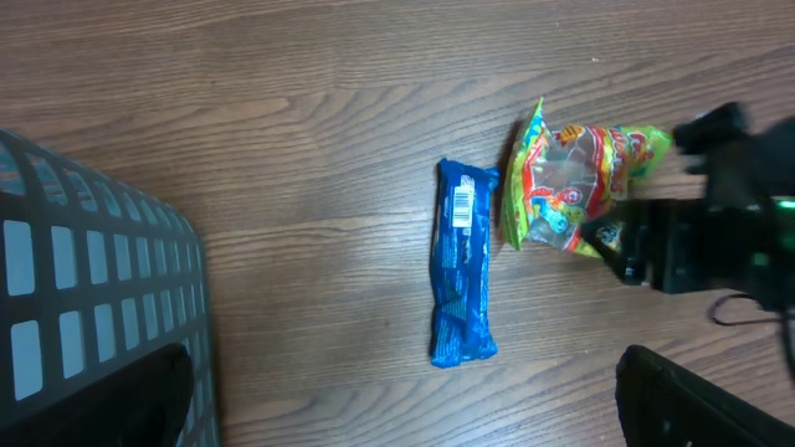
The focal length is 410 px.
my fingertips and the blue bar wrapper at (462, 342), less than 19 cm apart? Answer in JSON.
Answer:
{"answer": false}
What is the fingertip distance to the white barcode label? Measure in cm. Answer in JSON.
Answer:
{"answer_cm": 28.8}
